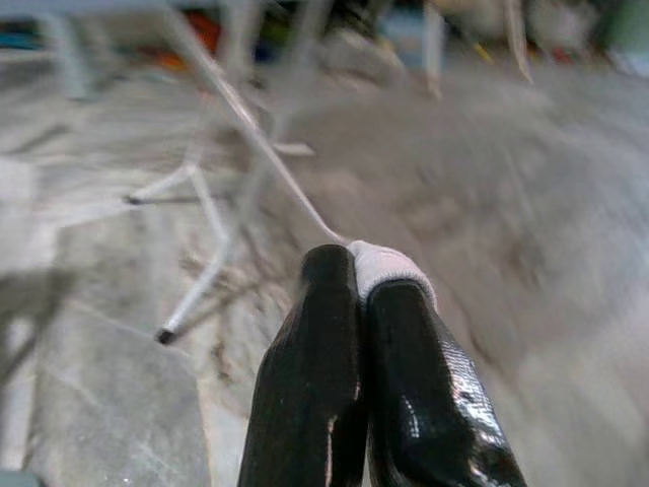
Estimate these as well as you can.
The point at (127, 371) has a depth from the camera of 851 mm.
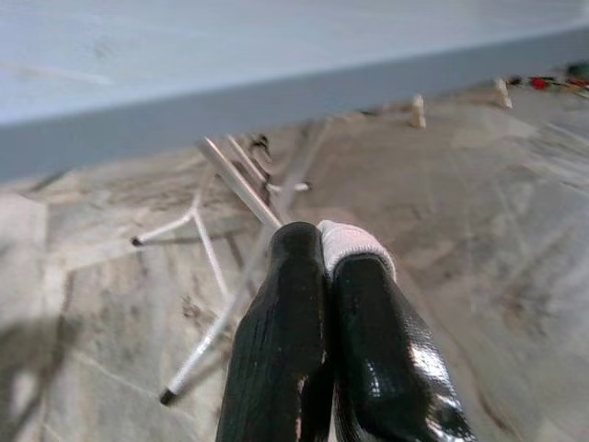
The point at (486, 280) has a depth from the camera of 1042 mm.
